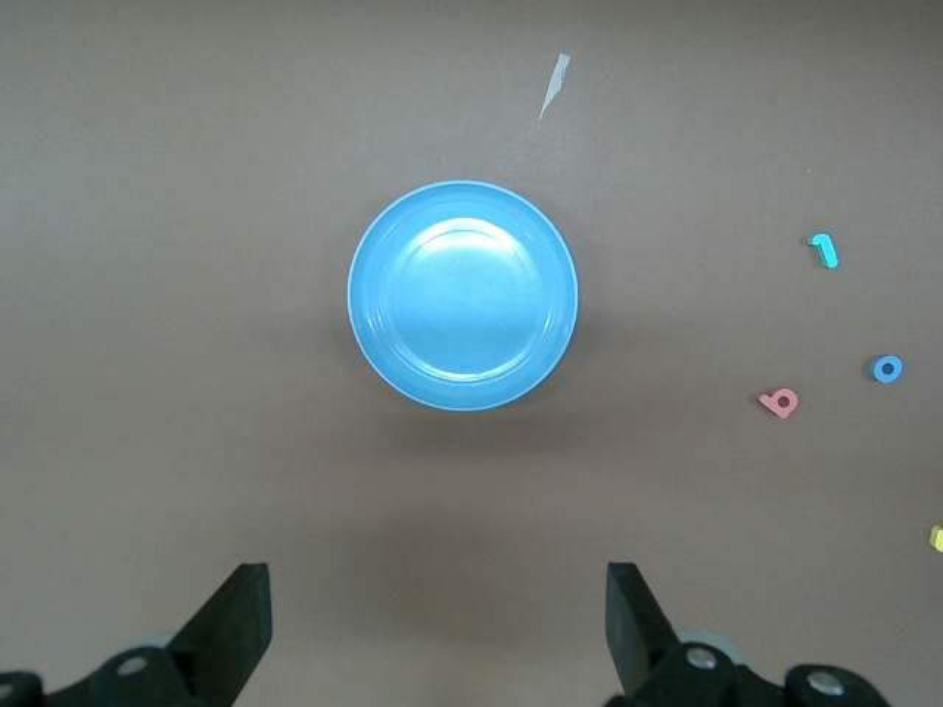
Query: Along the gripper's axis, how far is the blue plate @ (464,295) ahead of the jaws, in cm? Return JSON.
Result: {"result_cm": 35.5}
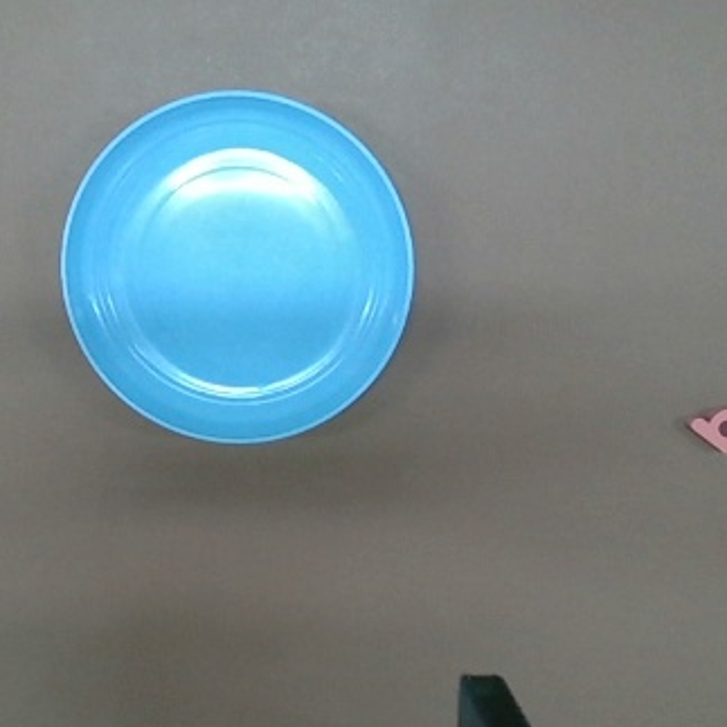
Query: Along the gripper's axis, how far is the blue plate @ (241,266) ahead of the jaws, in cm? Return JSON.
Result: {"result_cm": 35.5}
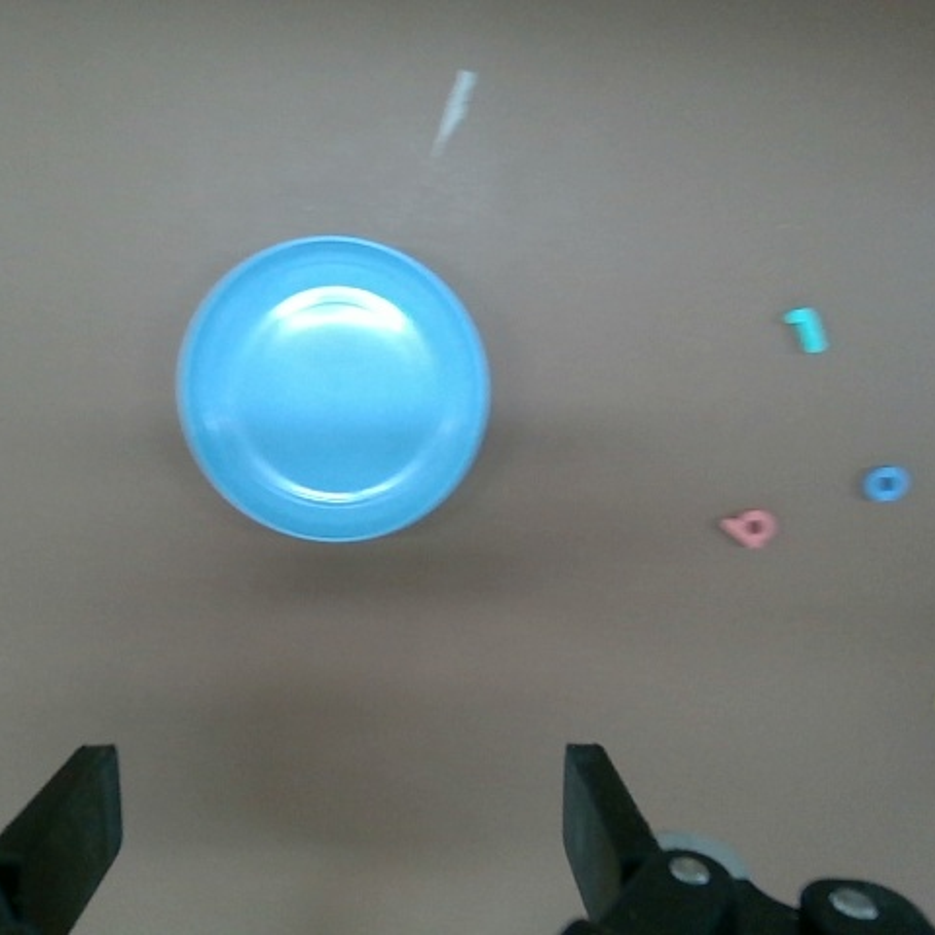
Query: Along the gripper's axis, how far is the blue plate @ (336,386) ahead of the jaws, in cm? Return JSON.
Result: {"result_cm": 35.3}
